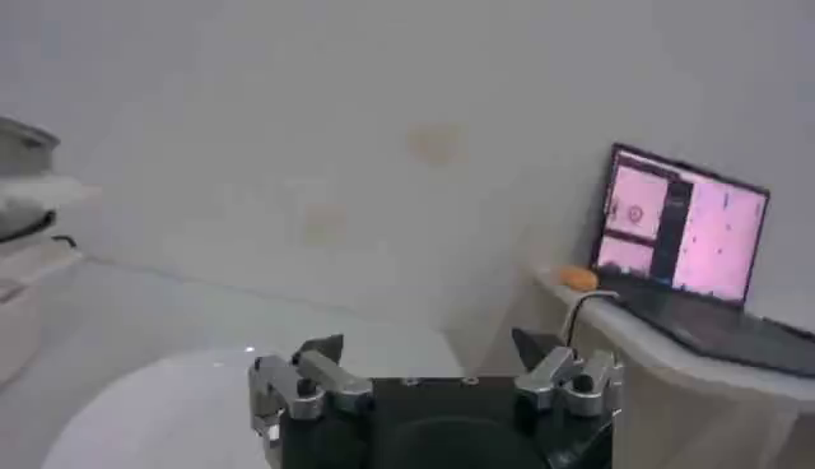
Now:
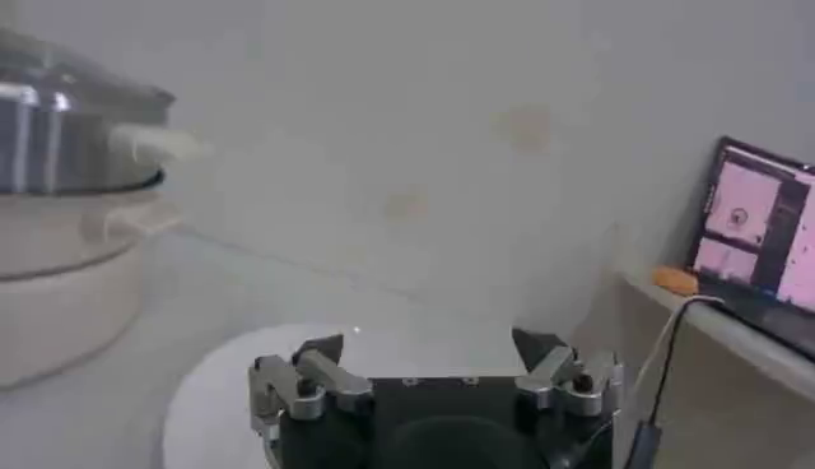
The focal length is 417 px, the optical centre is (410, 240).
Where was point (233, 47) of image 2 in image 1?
[140, 80]
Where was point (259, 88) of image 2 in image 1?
[170, 119]
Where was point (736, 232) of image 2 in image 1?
[634, 228]
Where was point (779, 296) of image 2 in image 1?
[675, 284]
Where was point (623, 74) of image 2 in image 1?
[520, 90]
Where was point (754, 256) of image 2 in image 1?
[650, 249]
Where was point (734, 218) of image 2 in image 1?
[631, 216]
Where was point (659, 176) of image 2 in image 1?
[561, 182]
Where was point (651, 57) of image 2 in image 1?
[544, 74]
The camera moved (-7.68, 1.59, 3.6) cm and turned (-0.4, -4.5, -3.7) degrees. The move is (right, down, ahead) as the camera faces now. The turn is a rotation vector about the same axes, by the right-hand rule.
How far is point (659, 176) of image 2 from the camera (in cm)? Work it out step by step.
Same point in image 1: (561, 182)
Lens distortion: small
Without the rotation = (561, 182) rotated by (0.4, 4.5, 3.7) degrees = (603, 188)
Shift in x = 603 − 659 = -56 px
Pixels from centre = 603 − 410 = 193 px
Depth = (focal length × move right − pixels from centre × move ahead) / shift = (417 × (-7.68) − 193 × 3.6) / (-56) = (-3202.56 − 694.8) / (-56) = -3897.36 / (-56) = 69.6 cm
